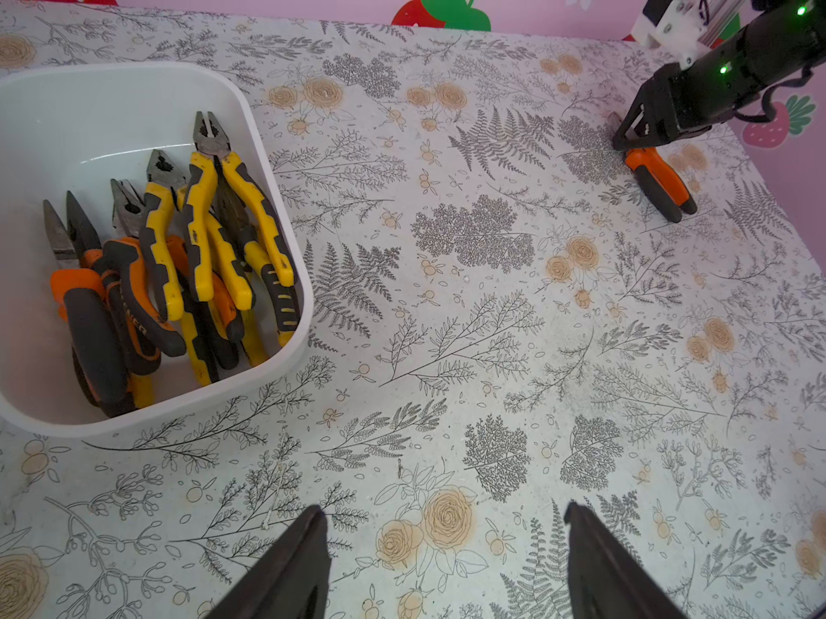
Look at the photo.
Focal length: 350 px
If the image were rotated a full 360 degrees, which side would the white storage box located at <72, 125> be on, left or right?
left
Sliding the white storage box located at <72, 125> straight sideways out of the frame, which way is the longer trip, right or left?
right
